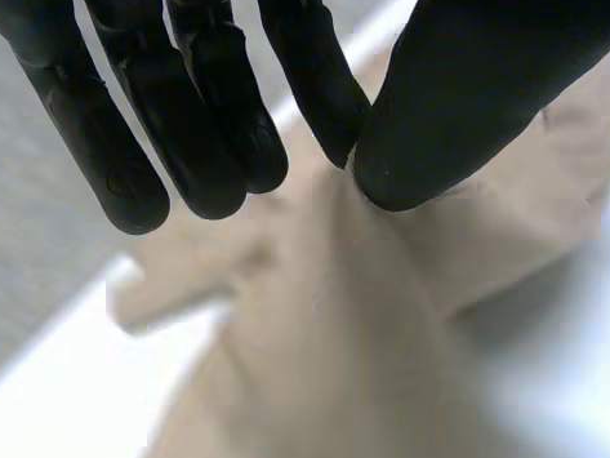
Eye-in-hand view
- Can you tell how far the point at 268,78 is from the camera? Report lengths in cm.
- 74.7 centimetres
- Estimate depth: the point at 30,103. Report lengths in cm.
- 58.1 centimetres
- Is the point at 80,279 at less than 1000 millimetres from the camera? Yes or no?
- yes
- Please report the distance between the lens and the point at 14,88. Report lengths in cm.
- 57.1 centimetres
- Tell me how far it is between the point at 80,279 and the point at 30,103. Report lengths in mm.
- 225 millimetres
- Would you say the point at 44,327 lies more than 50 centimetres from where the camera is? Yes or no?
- yes
